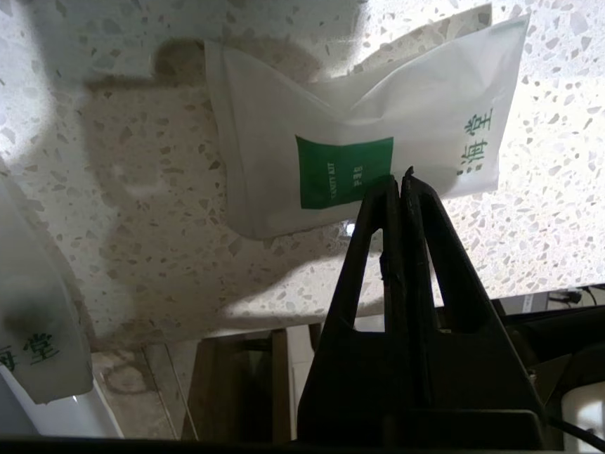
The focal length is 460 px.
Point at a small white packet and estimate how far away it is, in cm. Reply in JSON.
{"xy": [447, 115], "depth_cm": 14.2}
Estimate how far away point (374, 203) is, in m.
0.128
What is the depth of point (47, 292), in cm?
14.5
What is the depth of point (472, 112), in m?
0.144
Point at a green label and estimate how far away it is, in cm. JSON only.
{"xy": [341, 169], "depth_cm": 14.6}
